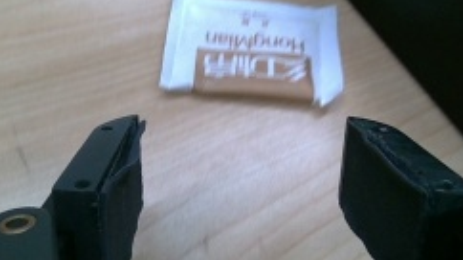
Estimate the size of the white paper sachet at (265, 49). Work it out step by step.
Physical size ~ 6.8 cm
Edge pixels: (166, 38), (339, 58)
Size in the image = sqrt((339 - 166)**2 + (58 - 38)**2) = 174 px
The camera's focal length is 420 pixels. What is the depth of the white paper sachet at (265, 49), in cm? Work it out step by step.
Distance from the camera = focal length * physical size / size in the image = 420 * 6.8 / 174 = 16.4 cm
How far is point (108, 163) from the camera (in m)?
0.079
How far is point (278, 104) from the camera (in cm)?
15.3
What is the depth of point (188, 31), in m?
0.164
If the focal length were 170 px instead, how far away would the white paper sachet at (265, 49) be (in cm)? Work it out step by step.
Distance from the camera = focal length * physical size / size in the image = 170 * 6.8 / 174 = 6.6 cm
